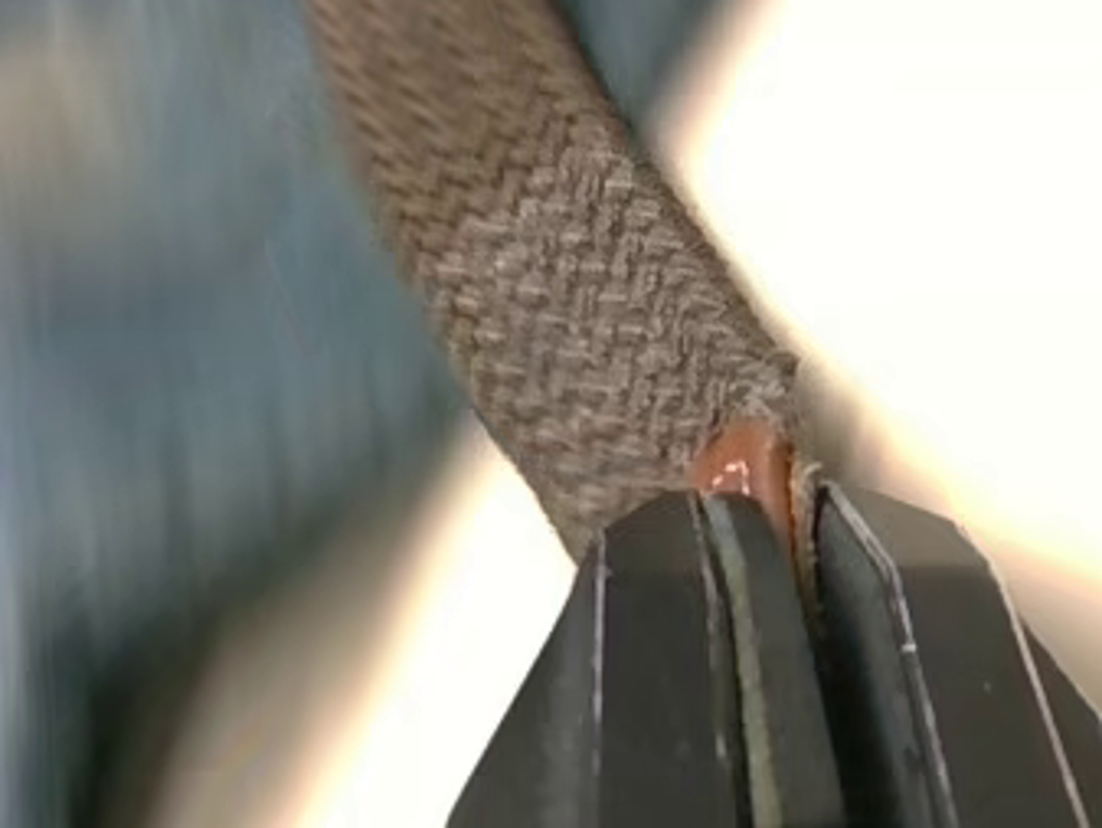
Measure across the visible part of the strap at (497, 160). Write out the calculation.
Actual size ≈ 2.9 cm
Edge pixels: (384, 231), (604, 95)
Apparent size = √((604 - 384)² + (231 - 95)²) = 259 px
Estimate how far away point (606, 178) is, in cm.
13.2
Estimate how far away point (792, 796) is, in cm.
6.1
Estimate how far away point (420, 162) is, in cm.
14.3
